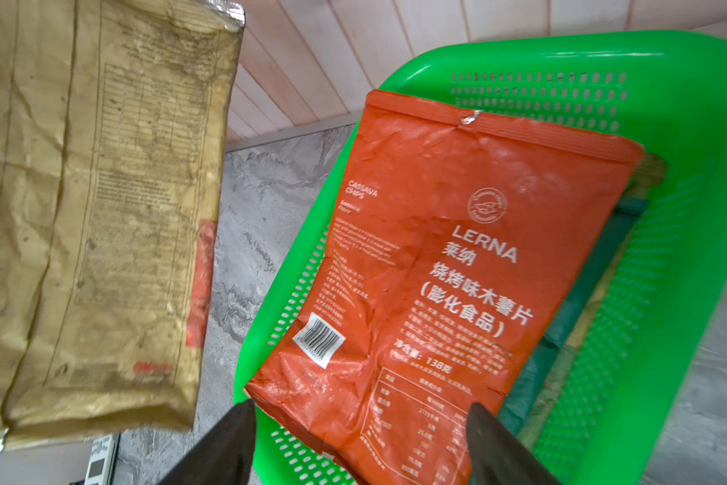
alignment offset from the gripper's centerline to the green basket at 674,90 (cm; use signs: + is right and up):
[18.4, 9.3]
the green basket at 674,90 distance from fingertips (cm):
24.5
